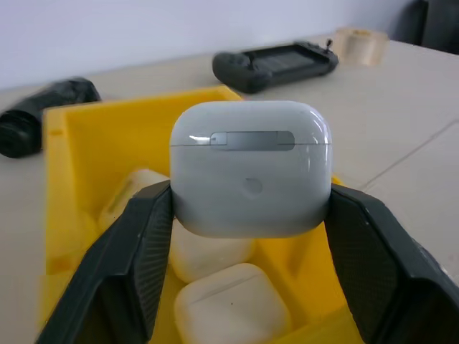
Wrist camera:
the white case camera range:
9 centimetres
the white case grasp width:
5 centimetres
